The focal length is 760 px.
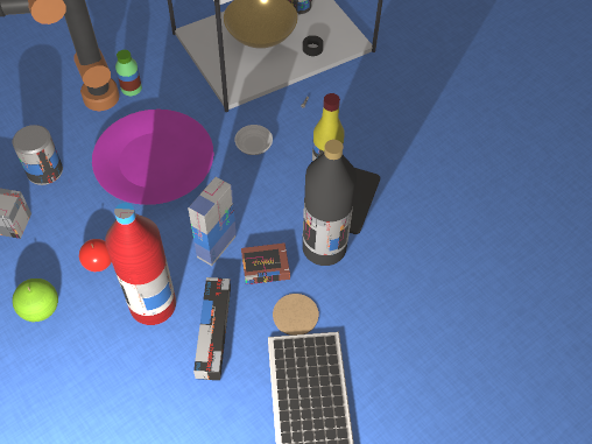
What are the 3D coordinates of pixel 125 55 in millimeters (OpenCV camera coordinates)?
(-366, -357, 1635)

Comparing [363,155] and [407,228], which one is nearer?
[407,228]

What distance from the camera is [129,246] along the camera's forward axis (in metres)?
1.193

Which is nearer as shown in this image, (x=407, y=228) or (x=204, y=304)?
(x=204, y=304)

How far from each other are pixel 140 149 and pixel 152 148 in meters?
0.025

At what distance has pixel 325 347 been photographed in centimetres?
136.7

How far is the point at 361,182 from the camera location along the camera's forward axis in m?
1.578

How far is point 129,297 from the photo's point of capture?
132.3cm

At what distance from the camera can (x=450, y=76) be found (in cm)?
175.9

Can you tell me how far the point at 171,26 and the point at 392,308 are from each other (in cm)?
86.2

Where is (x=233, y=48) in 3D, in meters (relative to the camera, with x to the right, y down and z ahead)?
(-0.145, -0.404, 1.778)

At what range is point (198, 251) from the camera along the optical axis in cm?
145.3

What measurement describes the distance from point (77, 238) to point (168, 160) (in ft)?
0.829

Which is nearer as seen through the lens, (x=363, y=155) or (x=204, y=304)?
(x=204, y=304)

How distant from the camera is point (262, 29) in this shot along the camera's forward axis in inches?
71.19

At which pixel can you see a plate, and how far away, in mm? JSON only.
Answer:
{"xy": [153, 156], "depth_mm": 1611}

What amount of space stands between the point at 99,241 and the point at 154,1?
732 millimetres

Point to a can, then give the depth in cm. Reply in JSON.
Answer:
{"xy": [37, 154], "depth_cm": 148.8}

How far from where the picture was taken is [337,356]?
135.9cm
